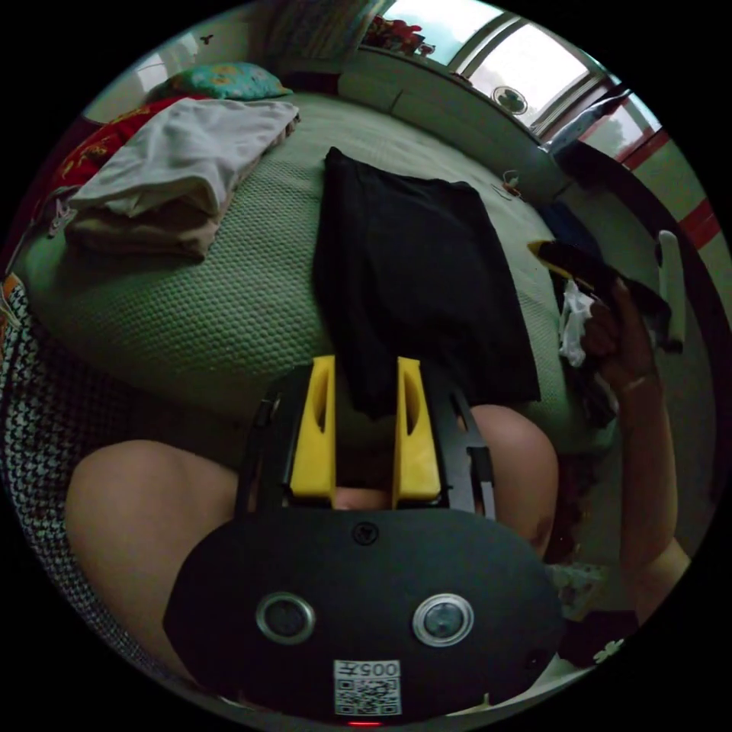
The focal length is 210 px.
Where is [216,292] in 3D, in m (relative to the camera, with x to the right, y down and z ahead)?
(-0.179, -0.092, 0.202)

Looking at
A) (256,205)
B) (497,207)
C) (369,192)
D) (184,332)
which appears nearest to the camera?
(184,332)

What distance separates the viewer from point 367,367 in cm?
23.0

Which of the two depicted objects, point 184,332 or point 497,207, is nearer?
point 184,332

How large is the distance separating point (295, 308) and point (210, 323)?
0.101 metres

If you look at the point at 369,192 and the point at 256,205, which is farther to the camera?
the point at 369,192

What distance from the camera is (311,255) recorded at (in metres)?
0.252

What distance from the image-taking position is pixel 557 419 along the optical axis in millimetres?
358

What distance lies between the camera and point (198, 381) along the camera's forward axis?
0.208 meters

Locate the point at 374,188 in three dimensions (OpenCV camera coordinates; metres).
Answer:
(0.010, -0.342, 0.315)

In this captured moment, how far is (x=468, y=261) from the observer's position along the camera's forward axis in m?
0.347

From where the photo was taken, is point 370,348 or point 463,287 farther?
point 463,287

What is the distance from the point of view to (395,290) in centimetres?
27.0

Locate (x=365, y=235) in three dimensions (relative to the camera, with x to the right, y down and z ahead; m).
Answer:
(-0.005, -0.199, 0.279)

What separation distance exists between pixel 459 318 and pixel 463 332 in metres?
0.022

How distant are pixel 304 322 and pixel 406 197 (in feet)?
1.144

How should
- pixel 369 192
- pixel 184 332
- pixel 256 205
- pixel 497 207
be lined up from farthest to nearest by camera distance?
pixel 497 207
pixel 369 192
pixel 256 205
pixel 184 332

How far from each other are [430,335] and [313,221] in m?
0.239

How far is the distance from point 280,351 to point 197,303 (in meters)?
0.119

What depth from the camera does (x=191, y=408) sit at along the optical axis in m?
0.237

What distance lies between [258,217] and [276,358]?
0.214 m

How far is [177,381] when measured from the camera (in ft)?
0.665

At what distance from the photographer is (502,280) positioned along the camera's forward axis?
0.354 meters
